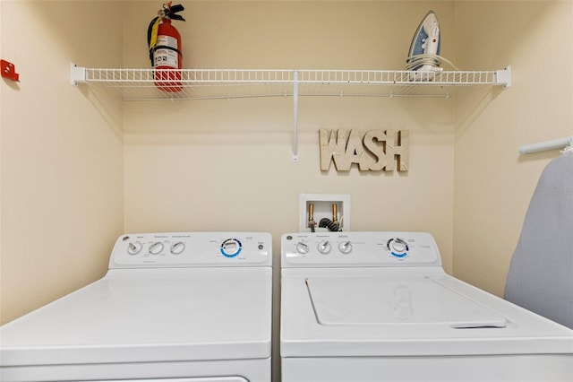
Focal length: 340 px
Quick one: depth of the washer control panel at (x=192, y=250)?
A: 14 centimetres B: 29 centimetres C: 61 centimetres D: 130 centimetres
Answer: D: 130 centimetres
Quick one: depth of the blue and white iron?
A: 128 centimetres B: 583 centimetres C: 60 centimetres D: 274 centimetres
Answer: A: 128 centimetres
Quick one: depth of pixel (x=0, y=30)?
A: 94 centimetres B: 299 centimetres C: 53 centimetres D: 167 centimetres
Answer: A: 94 centimetres
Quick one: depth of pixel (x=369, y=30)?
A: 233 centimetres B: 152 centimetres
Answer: B: 152 centimetres
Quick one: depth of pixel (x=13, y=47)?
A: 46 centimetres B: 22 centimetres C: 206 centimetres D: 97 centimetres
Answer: D: 97 centimetres
